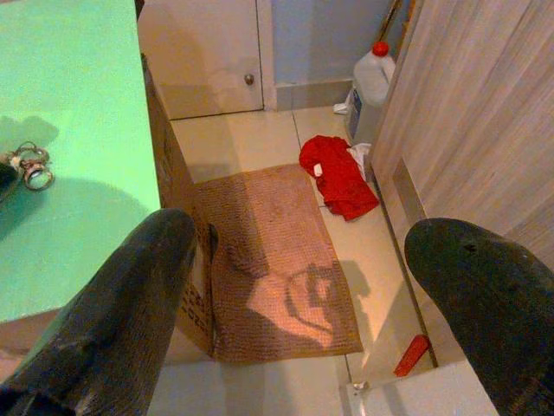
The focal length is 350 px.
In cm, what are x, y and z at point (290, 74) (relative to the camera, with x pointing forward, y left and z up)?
(102.0, -4.4, 38.3)

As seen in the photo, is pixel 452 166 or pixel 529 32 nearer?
pixel 529 32

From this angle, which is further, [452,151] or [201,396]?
[201,396]

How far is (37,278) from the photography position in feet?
0.846

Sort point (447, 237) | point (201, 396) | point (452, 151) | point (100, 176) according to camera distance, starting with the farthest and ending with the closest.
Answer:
point (201, 396), point (452, 151), point (100, 176), point (447, 237)

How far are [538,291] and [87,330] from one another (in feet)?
0.253

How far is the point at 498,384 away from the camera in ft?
0.229

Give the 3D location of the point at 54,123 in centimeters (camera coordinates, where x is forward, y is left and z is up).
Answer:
(35.2, 22.4, 8.3)

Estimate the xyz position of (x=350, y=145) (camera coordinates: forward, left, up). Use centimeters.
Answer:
(101.3, -21.7, 17.4)

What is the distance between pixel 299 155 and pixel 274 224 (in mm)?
230

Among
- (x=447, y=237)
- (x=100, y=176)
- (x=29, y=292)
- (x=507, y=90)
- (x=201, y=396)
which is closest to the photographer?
(x=447, y=237)

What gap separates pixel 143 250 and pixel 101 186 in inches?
10.29

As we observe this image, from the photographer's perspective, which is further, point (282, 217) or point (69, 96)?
point (282, 217)

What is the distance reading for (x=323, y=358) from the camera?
763mm

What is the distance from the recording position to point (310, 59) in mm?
986

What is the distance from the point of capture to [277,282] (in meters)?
0.837

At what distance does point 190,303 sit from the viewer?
0.605 meters

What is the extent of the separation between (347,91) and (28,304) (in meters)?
1.014

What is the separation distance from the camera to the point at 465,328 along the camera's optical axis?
8.0 cm

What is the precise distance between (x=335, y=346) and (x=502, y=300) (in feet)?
2.515

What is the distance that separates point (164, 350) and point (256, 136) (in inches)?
40.19

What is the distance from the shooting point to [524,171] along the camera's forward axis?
1.315 feet

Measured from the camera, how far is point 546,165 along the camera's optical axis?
1.215ft
